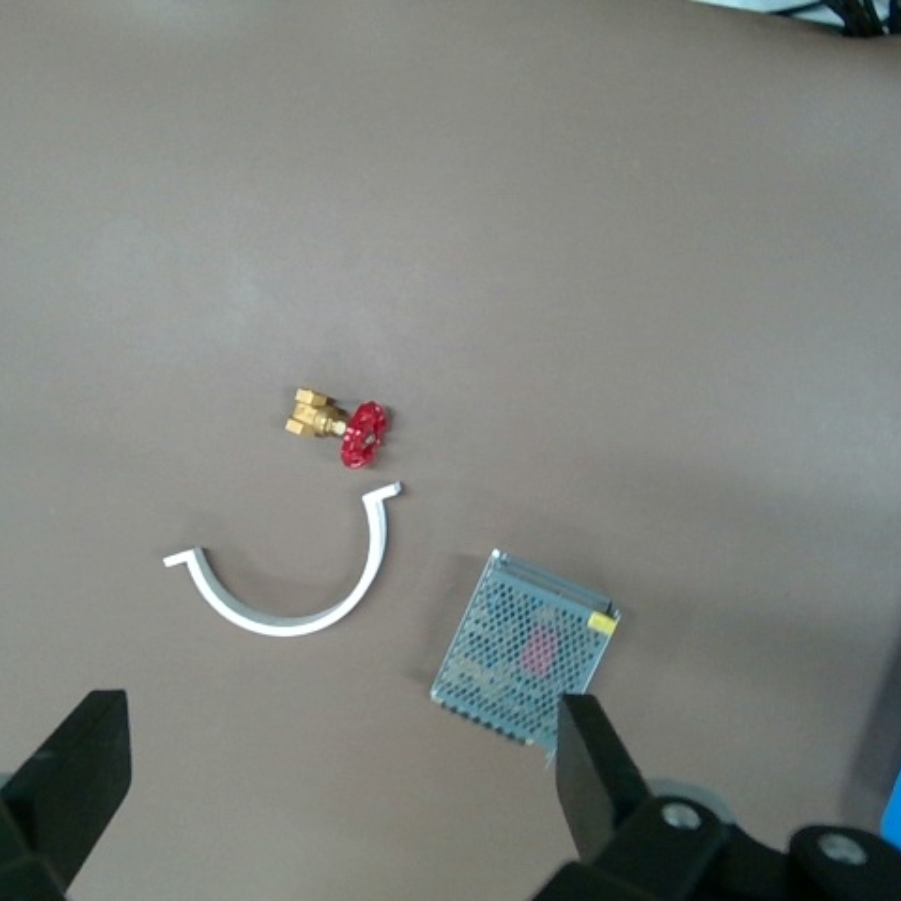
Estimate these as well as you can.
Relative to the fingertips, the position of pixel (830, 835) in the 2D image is lower.
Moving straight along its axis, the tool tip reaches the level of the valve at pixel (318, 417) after 39.5 cm.
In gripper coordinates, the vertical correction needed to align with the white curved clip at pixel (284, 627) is 10.8 cm down.
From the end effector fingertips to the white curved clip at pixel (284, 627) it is 42.4 cm.
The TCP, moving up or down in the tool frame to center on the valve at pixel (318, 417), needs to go 5.9 cm up.
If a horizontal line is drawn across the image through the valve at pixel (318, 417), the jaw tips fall below it.
